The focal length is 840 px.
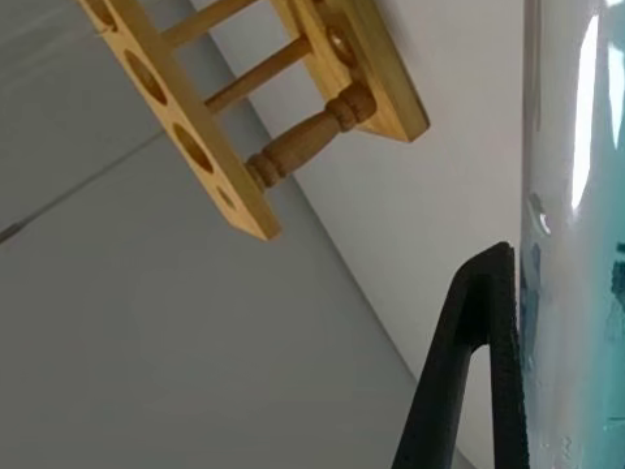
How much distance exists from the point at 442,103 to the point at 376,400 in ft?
1.272

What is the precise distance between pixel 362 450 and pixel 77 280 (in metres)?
0.266

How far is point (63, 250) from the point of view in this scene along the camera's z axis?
0.547 m

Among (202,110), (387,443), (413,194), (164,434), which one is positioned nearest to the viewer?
(202,110)

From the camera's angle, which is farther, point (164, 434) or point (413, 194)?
point (164, 434)

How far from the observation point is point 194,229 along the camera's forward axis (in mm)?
579

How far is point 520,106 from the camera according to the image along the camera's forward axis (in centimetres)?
29.5

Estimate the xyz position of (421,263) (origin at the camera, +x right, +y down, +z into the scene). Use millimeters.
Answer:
(64, 17, 493)

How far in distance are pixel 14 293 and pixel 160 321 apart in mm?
88

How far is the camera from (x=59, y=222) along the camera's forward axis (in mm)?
541

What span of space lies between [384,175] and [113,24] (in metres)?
0.175

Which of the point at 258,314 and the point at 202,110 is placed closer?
the point at 202,110

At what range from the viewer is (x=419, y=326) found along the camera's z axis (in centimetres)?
58.2

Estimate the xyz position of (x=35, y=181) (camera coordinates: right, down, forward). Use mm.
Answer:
(-151, -28, 529)

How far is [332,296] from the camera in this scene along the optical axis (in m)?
0.639

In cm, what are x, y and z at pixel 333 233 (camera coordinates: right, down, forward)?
(1.8, 0.0, 60.7)

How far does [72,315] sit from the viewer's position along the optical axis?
55.9 centimetres

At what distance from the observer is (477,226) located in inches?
15.38

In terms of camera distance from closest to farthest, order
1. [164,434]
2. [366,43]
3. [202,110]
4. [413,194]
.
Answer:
1. [202,110]
2. [366,43]
3. [413,194]
4. [164,434]

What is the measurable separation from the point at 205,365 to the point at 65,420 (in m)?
0.092

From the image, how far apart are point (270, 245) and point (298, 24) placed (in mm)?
251

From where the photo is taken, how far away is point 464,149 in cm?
35.2
